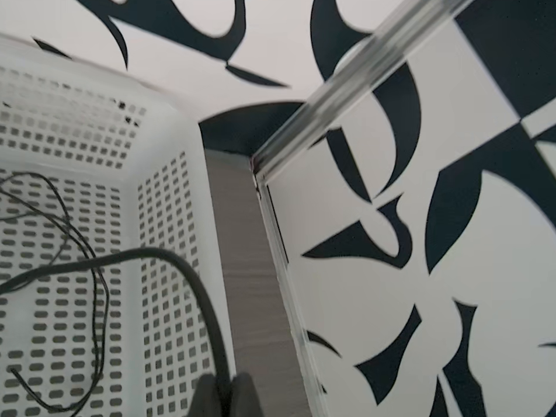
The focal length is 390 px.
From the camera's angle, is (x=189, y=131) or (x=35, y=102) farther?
(x=189, y=131)

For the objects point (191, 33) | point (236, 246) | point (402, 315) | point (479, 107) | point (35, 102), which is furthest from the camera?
point (236, 246)

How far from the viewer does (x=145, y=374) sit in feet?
1.106

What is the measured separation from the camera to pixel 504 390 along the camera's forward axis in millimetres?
392

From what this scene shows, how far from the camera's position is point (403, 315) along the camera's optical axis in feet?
1.521

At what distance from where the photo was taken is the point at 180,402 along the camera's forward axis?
31.1cm

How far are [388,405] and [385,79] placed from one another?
0.348m

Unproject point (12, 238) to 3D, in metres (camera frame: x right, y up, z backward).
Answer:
(-0.231, -0.024, -0.317)

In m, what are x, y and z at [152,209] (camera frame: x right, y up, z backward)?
(-0.131, -0.001, -0.391)

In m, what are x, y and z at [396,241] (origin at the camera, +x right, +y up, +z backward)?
(0.129, -0.032, -0.472)

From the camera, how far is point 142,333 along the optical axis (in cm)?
35.4

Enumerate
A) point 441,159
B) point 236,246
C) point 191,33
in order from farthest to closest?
point 236,246 > point 441,159 > point 191,33

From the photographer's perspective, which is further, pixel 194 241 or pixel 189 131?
pixel 189 131

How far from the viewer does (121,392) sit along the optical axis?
1.075ft

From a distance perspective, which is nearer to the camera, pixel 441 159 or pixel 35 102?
pixel 35 102

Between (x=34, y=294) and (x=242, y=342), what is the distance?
0.217 metres

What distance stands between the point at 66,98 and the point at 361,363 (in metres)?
0.423

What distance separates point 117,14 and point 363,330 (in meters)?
0.423

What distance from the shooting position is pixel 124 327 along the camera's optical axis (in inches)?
13.82

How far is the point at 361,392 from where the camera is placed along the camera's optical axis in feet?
1.638

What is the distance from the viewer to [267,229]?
57.7cm

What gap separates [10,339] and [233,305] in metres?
0.224

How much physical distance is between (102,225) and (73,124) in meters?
0.098
